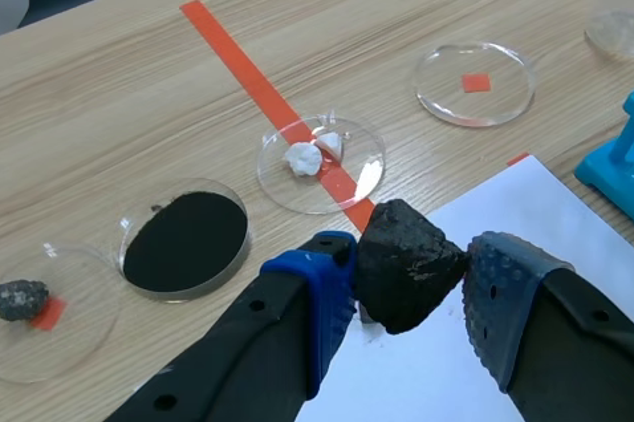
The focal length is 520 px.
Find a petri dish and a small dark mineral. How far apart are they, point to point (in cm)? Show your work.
Petri dish: at (476, 82), depth ≈ 41.0 cm
Small dark mineral: at (20, 300), depth ≈ 30.3 cm
Difference across the image ≈ 33.4 cm
Depth difference = 41.0 - 30.3 = 10.7 cm
Straight-line distance = √(difference across the image² + depth difference²) = √(33.4² + 10.7²) = 35.1 cm
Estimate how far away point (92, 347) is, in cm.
30.5
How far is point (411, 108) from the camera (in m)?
0.400
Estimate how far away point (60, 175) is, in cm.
37.8
